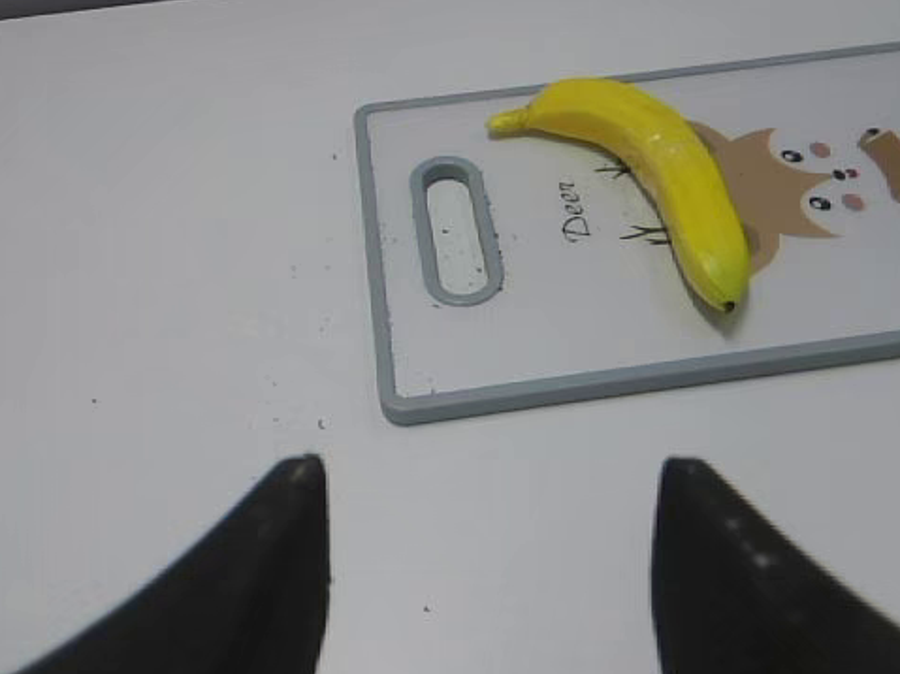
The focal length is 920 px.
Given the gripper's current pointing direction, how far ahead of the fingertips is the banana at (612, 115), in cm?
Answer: Still 40 cm.
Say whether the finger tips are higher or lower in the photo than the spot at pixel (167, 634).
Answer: In the photo, the finger tips appear higher than the spot at pixel (167, 634).
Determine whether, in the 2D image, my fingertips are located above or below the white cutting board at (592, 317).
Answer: In the 2D image, the fingertips are below the white cutting board at (592, 317).
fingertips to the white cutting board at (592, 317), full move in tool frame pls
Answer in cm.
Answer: Shift 5 cm right, 10 cm down and 31 cm forward.
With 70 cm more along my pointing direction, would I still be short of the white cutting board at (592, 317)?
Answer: No.
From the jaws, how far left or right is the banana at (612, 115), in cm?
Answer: It comes to 7 cm right.
